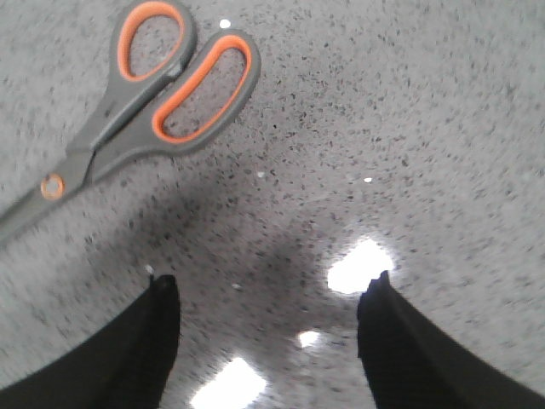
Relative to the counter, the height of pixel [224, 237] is 0.00 m.
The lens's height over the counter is 0.21 m.
